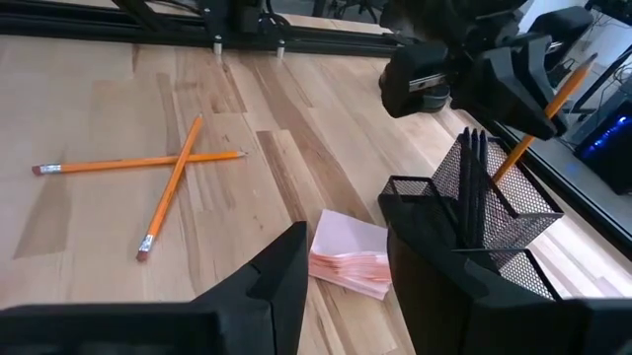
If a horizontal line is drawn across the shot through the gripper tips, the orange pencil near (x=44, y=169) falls above it.
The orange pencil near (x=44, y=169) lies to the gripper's left.
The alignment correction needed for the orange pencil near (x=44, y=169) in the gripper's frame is 25.4 centimeters left and 3.4 centimeters down.
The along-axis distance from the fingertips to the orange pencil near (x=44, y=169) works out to 16.6 centimeters.
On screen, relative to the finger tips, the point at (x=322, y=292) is lower.
